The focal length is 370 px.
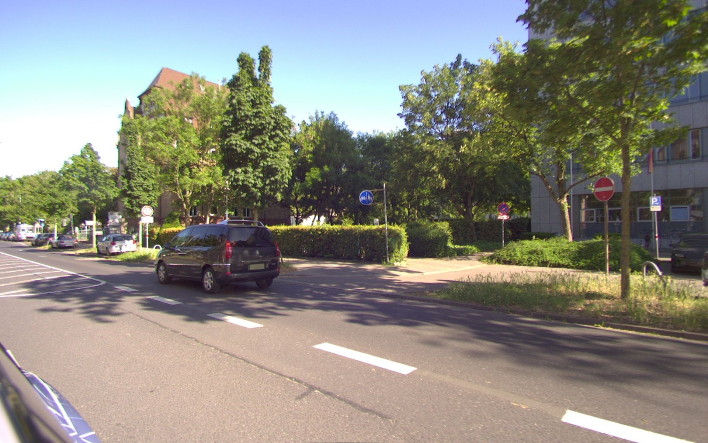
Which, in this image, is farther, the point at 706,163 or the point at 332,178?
the point at 332,178

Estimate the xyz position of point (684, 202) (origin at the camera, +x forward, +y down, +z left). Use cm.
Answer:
(2825, -135, -2582)

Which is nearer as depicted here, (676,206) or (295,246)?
(295,246)

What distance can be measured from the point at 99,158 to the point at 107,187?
8.55 ft

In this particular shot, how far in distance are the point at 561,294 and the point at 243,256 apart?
694 centimetres

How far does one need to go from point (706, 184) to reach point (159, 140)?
38.3 m

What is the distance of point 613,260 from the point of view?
15.1m

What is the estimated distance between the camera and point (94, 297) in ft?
27.8

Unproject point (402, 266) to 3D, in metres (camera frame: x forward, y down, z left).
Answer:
(15.68, 1.93, -2.30)

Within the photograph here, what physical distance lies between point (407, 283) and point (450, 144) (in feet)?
55.1

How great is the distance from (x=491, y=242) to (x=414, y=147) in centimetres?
963

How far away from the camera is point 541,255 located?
1692 cm

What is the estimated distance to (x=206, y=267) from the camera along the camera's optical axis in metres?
9.06

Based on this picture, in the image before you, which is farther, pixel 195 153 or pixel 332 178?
pixel 332 178

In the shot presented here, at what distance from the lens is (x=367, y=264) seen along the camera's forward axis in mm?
15912

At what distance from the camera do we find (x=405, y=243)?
1609cm

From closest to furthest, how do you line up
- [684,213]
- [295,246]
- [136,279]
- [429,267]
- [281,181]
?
[295,246] → [136,279] → [281,181] → [429,267] → [684,213]

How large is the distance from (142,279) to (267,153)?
599 centimetres

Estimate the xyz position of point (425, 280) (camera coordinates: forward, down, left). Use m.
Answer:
(12.01, 1.90, -2.51)

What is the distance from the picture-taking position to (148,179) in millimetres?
22815

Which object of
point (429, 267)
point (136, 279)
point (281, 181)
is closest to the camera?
point (136, 279)

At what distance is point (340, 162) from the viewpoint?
3516 cm

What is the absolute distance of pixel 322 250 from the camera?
18.0 m
